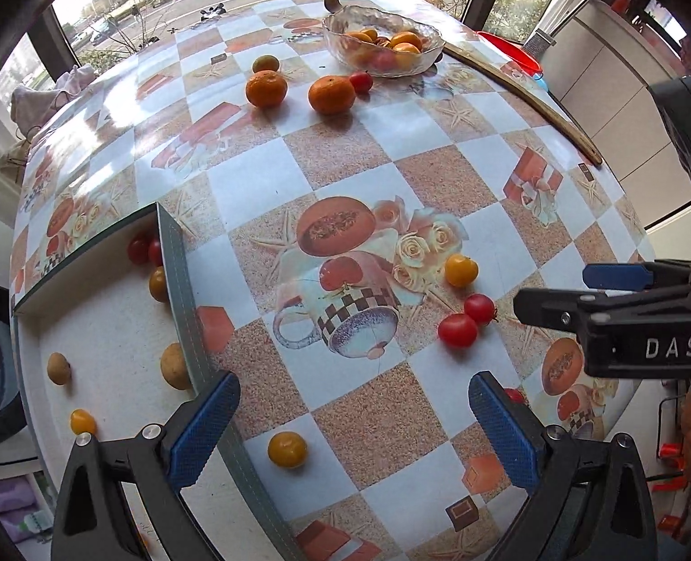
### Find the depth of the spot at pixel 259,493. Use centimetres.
about 12.0 cm

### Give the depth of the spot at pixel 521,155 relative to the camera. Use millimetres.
about 219 mm

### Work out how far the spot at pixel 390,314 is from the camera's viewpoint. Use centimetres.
about 17.0 cm

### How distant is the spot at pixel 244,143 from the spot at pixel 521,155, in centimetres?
about 25.7 cm

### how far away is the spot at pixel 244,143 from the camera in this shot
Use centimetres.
about 20.0 cm

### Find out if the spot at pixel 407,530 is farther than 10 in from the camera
no

